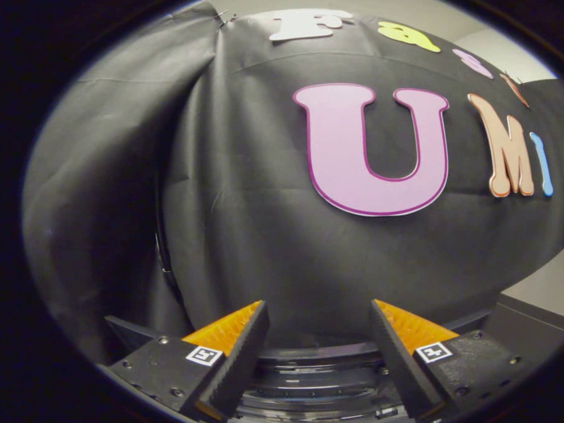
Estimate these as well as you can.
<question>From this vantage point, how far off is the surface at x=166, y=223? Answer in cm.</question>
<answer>32</answer>
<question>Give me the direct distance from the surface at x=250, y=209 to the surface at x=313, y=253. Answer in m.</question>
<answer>0.13</answer>
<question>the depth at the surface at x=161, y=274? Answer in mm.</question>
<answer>320</answer>
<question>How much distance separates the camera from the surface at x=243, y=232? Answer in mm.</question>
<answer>337</answer>
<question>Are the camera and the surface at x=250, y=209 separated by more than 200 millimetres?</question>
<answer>Yes.</answer>
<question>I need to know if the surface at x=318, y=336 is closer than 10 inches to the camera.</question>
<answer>No.</answer>
